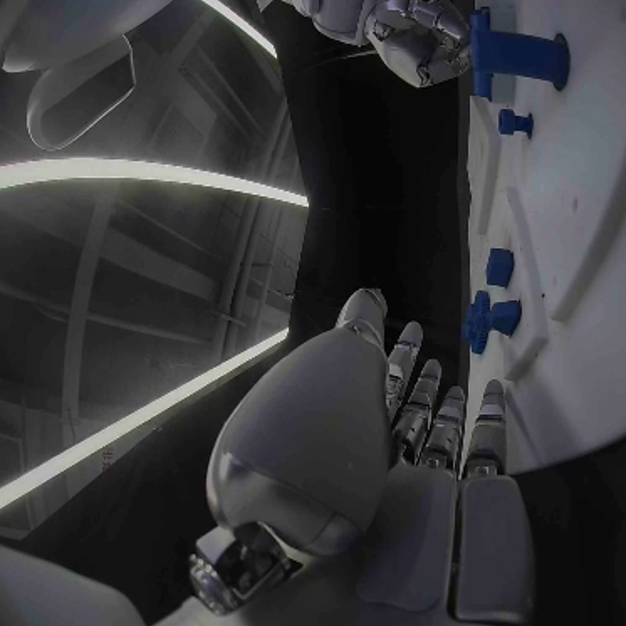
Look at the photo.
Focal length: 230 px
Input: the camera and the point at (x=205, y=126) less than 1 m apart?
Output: no
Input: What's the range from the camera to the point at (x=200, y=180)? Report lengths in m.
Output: approx. 1.36 m
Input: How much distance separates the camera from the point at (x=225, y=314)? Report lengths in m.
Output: approx. 2.26 m
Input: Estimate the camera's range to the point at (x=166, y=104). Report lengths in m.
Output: approx. 1.50 m
